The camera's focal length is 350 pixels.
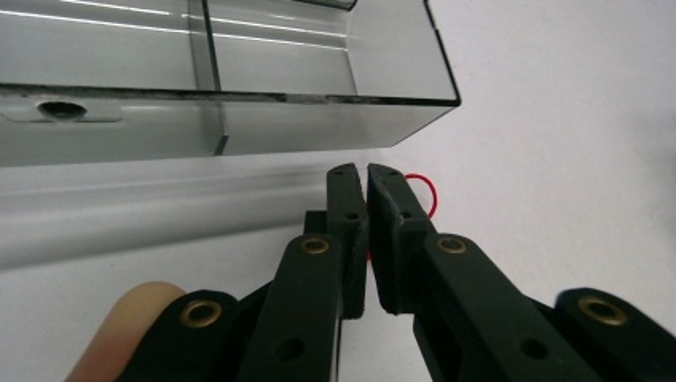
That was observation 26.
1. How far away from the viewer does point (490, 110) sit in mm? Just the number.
173
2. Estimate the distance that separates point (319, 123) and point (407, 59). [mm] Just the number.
44
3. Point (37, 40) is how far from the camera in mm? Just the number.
94
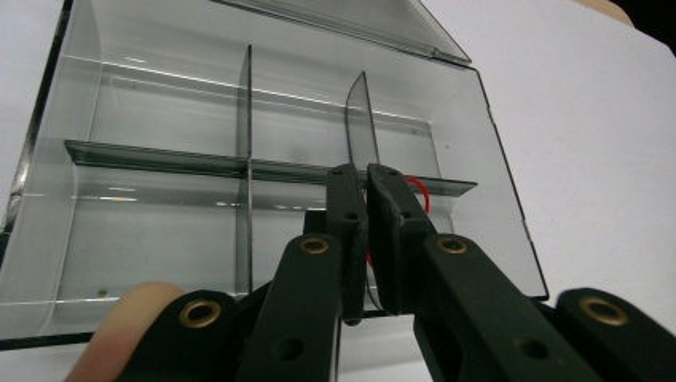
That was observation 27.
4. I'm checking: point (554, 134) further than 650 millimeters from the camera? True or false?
false
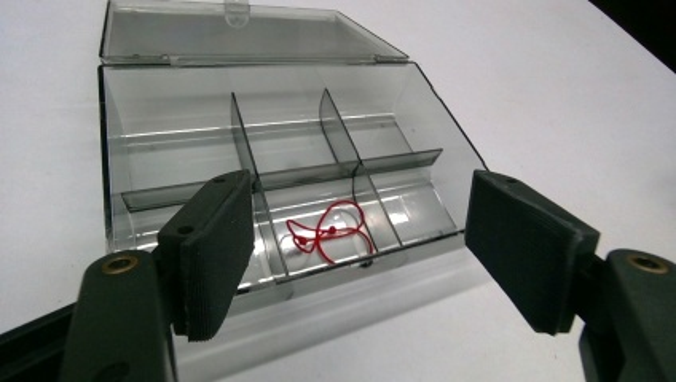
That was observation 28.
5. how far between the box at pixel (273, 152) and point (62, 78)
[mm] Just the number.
132
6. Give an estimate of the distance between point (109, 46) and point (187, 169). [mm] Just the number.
76
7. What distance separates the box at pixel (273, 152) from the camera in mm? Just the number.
214
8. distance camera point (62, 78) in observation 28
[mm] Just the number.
205
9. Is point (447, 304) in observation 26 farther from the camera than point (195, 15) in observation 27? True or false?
false
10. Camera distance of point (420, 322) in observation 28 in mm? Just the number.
179
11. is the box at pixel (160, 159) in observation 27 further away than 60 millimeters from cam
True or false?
true
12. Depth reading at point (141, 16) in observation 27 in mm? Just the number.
156
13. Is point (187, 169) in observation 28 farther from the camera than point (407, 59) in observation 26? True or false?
true
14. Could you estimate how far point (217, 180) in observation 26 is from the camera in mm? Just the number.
106
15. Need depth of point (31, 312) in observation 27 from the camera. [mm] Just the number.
98
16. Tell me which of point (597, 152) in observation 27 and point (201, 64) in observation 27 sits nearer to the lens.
point (201, 64) in observation 27
